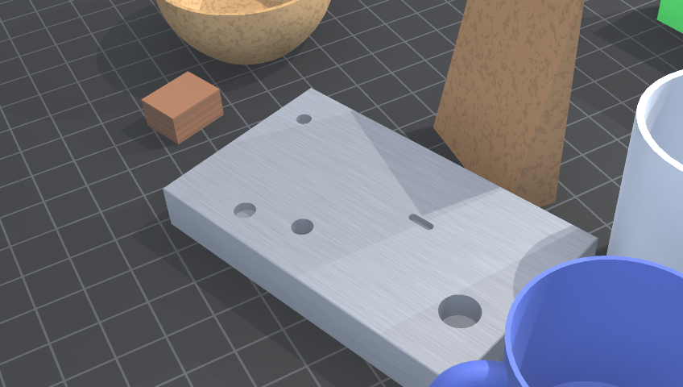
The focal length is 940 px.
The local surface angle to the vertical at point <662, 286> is 3°.
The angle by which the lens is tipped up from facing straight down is 47°.
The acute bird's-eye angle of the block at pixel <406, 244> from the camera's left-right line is 43°.
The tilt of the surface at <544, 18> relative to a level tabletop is 77°.
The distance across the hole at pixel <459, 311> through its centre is 2 centimeters.
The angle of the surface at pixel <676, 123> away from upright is 0°.
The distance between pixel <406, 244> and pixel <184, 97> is 17 centimeters.
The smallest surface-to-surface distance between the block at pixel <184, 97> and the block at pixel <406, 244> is 4 centimeters.
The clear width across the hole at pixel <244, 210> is 1 centimeter.
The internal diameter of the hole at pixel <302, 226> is 1 centimeter.
